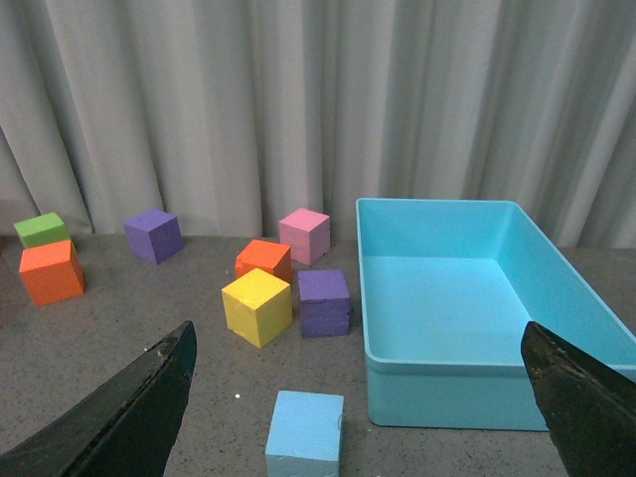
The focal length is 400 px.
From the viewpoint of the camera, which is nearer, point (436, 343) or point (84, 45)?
point (436, 343)

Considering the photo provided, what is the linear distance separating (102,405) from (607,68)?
29.54 inches

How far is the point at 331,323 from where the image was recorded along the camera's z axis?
0.48 metres

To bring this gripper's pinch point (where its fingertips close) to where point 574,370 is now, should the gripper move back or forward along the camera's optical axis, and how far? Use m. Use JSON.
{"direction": "back", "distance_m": 0.020}

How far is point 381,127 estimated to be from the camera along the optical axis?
62.1 centimetres

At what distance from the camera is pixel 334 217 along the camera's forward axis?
737 millimetres

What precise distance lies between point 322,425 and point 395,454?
8.8cm

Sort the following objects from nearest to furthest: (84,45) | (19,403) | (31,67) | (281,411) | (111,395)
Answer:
(111,395) < (281,411) < (19,403) < (84,45) < (31,67)

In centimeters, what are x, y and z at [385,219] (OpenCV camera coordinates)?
(10.4, -3.8, 62.1)

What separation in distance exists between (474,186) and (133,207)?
1.946 feet

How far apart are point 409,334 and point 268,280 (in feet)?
0.61

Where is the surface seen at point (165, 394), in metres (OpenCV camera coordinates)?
(-0.032, 0.032, 0.082)

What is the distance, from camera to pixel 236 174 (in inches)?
25.60

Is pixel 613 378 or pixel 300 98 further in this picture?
pixel 300 98

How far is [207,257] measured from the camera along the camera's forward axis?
0.65m

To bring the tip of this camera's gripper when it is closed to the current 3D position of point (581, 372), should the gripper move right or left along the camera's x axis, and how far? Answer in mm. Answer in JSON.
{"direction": "right", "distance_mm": 45}

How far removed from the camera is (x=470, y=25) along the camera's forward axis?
0.54 m

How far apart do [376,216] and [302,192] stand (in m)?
0.13

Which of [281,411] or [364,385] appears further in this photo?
[364,385]

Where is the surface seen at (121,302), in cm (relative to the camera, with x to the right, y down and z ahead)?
(-27.6, 8.3, 55.2)

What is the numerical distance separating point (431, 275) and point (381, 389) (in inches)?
11.37

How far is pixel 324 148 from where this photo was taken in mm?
661

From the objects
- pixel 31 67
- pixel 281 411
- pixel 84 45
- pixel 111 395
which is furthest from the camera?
pixel 31 67

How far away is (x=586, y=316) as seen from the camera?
0.40 m

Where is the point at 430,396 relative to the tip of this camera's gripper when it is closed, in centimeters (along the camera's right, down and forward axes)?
(9.1, 11.2, 24.6)

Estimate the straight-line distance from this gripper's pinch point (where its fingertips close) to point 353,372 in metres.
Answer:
0.36

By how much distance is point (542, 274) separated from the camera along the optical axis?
497 mm
